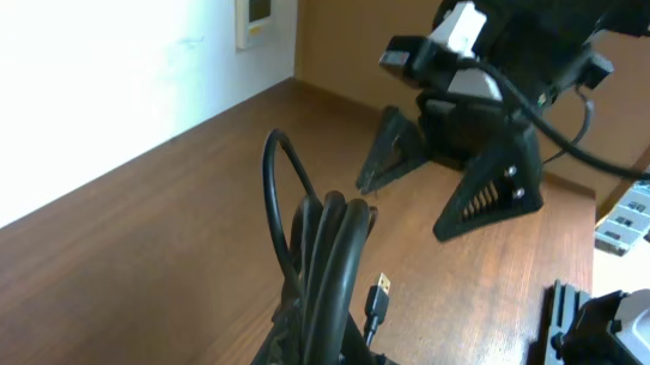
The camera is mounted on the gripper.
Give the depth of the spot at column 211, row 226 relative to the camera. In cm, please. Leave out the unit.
63.5
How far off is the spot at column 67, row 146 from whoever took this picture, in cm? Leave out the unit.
62.4
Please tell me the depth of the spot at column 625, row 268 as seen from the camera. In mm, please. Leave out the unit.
2026
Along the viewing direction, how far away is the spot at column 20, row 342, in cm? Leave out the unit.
45.4
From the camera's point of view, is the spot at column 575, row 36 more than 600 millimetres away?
No.
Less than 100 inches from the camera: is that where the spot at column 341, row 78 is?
Yes.
